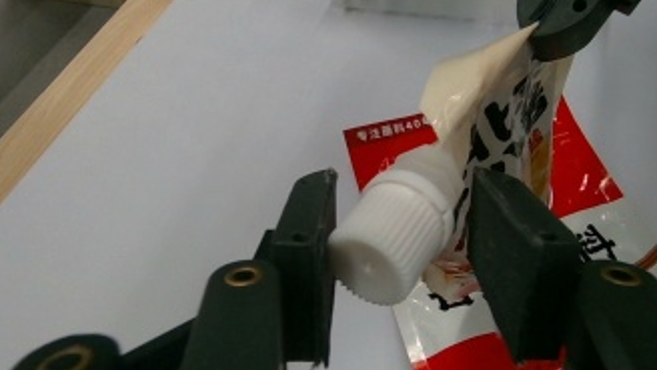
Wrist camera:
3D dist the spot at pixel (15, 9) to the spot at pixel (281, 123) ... 186.3 cm
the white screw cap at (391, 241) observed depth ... 8.3 cm
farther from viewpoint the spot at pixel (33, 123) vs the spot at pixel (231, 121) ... The spot at pixel (33, 123)
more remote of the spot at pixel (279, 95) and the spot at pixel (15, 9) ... The spot at pixel (15, 9)
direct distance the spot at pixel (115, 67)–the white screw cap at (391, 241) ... 46.0 cm
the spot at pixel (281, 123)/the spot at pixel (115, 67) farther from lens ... The spot at pixel (115, 67)
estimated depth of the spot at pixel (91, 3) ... 160.8 cm
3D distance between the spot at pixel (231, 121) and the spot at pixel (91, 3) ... 158.7 cm
